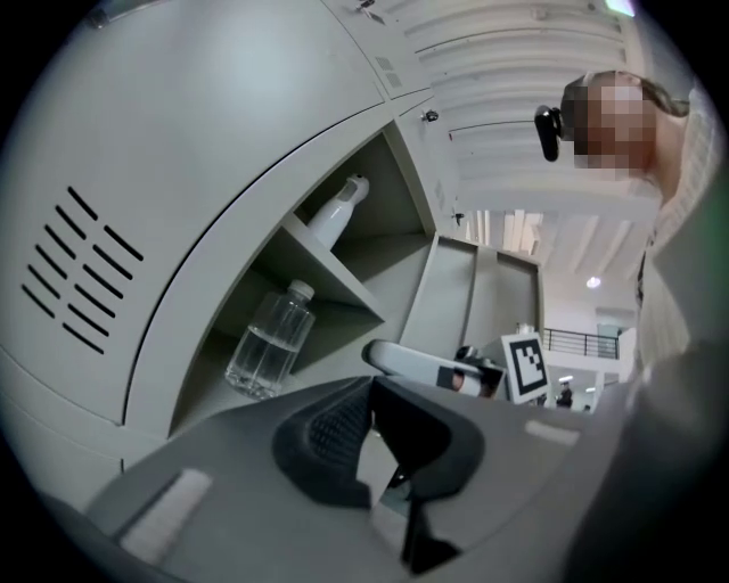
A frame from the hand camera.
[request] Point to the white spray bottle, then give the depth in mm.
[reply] (330, 215), 260 mm
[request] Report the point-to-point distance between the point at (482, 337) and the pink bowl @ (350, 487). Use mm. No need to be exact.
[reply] not visible
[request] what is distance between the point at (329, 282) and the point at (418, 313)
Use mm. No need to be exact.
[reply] 167
